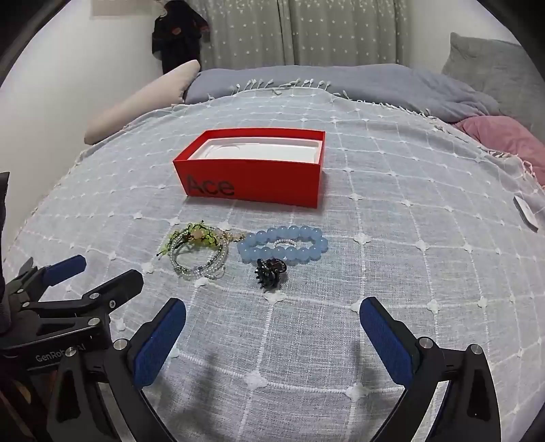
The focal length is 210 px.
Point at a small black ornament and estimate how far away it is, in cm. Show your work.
Pixel: (269, 269)
Edge pixels: (270, 259), (271, 287)
Size in the image = sqrt((271 - 270)^2 + (287 - 259)^2) = 28 px
True size ≈ 2.4 cm
Depth = focal length * true size / size in the image = 210 * 2.4 / 28 = 18.0 cm
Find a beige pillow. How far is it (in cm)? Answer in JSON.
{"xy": [165, 91], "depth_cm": 65.7}
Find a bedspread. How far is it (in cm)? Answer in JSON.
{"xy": [417, 215], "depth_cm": 21.0}
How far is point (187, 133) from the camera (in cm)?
44.6
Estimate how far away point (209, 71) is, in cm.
82.7
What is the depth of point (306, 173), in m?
0.201
